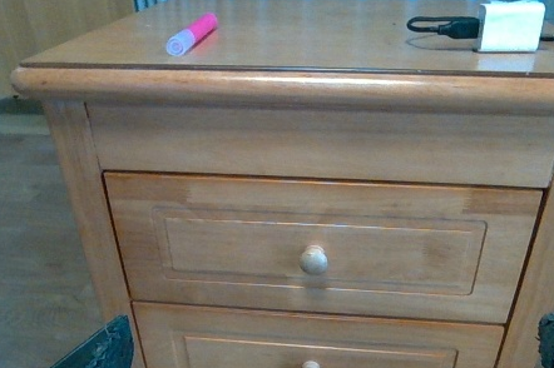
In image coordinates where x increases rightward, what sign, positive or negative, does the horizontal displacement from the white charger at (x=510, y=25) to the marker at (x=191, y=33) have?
negative

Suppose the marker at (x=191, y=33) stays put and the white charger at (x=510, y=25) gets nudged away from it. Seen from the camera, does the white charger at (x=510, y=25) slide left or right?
right

